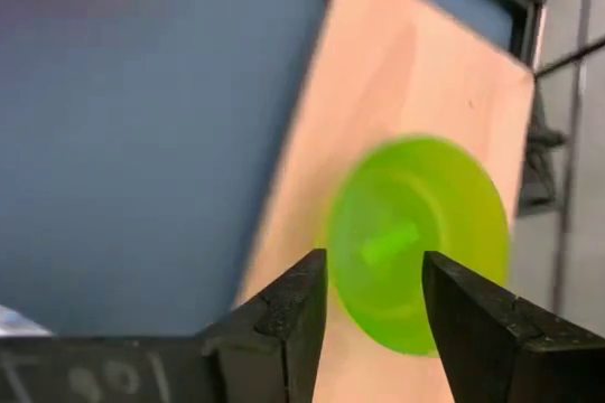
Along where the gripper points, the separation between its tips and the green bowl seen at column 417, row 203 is 0.132 m.
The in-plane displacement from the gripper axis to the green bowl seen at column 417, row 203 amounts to 0.039 m to the right and 0.029 m down.
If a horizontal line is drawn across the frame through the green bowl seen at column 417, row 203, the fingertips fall below it.
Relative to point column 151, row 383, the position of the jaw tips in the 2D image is higher.
